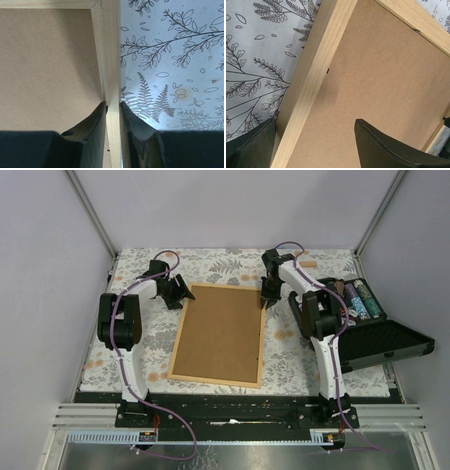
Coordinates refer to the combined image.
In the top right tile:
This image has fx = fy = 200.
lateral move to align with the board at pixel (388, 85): Right by 7.5cm
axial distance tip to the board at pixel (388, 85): 5.8cm
